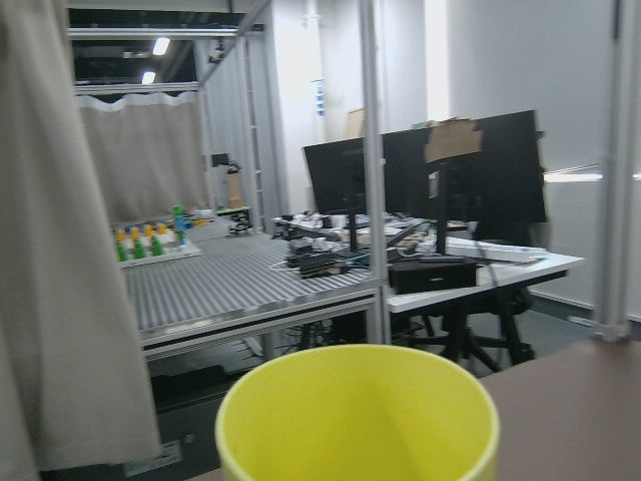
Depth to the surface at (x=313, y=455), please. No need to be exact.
15 cm
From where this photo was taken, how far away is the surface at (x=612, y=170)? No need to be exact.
72 cm
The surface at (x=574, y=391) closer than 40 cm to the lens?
No
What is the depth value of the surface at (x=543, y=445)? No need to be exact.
50 cm
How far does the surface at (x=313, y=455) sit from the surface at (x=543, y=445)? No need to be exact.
45 cm
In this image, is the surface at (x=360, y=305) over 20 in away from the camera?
Yes
